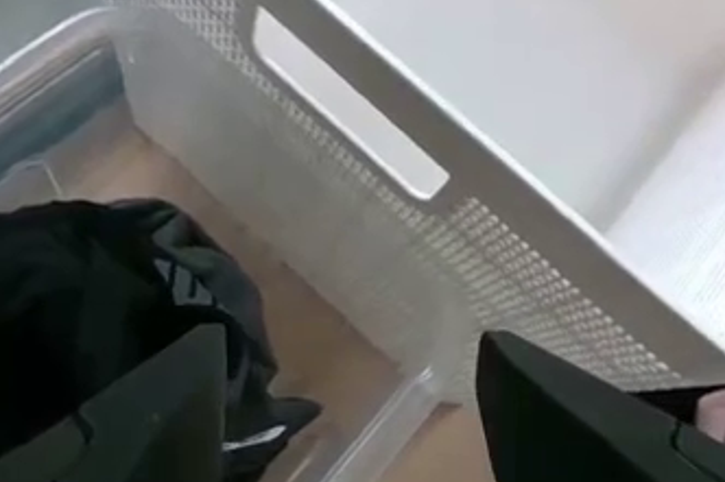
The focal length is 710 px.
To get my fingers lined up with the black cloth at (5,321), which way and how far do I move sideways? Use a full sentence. The left/right gap between the gripper fingers and the black cloth at (5,321) measures 9.2 cm to the left.
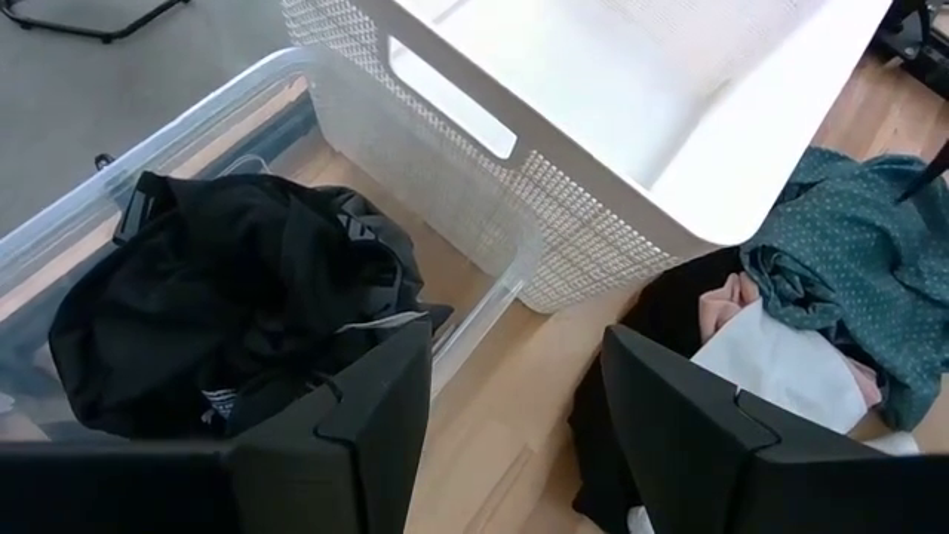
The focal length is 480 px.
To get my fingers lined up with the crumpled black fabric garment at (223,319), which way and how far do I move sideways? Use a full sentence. The left/right gap between the gripper fingers and the crumpled black fabric garment at (223,319) measures 12.3 cm to the left.
